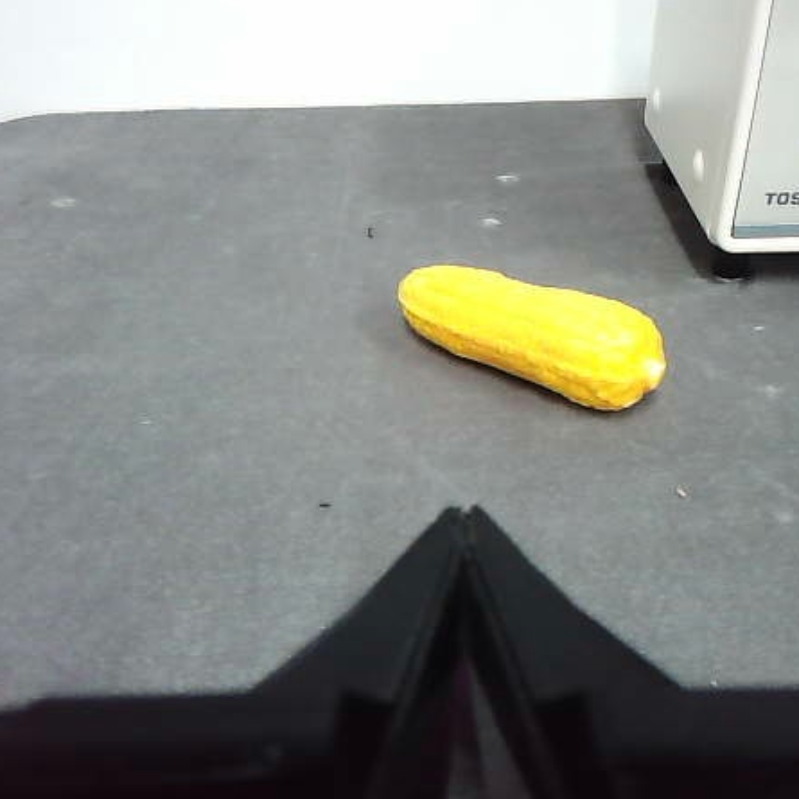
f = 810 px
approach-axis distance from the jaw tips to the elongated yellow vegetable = 8.6 in
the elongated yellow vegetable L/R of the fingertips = right
